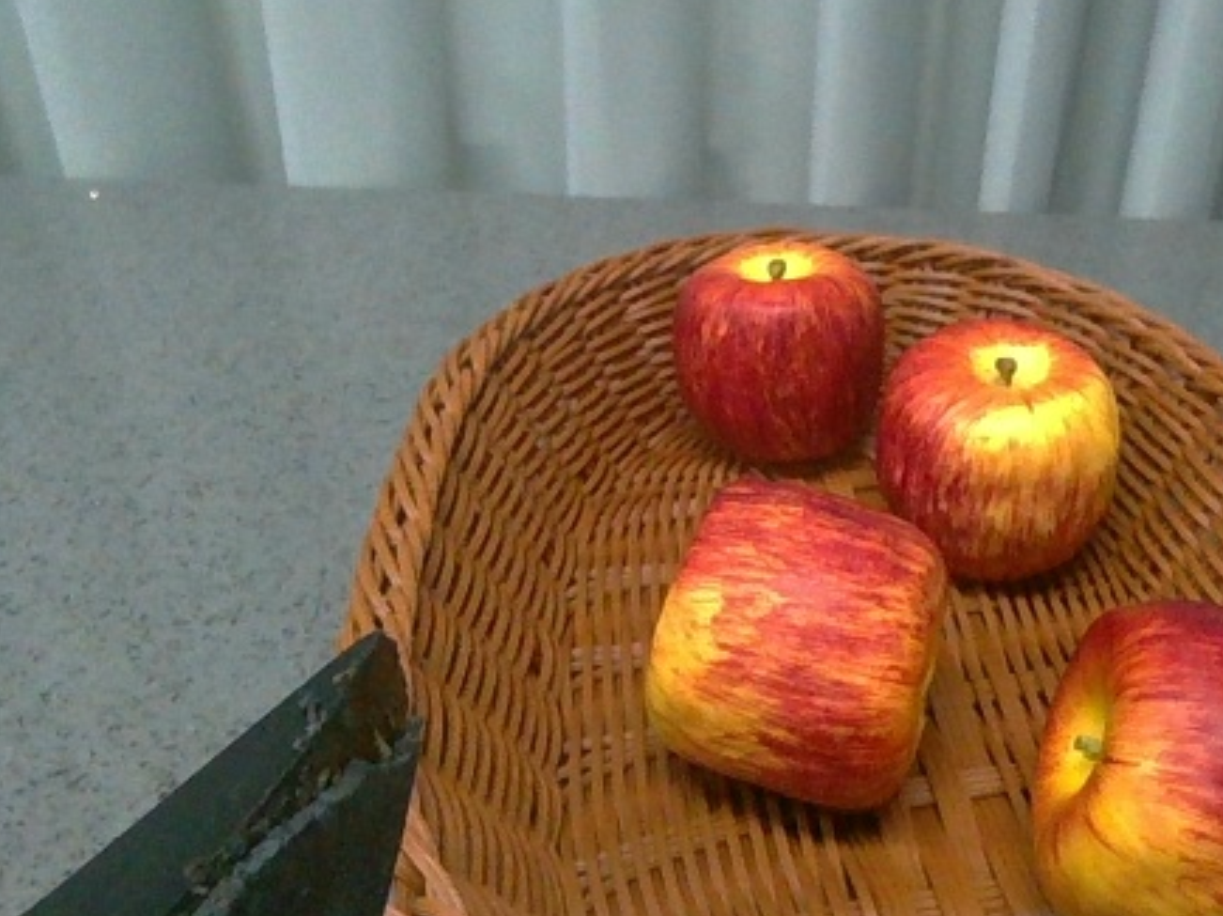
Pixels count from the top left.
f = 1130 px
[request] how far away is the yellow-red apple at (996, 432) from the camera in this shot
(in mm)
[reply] Somewhere near 298 millimetres.
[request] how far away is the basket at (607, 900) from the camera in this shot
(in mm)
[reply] Somewhere near 237 millimetres.
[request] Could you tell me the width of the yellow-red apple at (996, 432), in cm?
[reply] 6.7 centimetres, roughly.
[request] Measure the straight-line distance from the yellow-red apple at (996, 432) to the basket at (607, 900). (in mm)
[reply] That's roughly 149 millimetres.
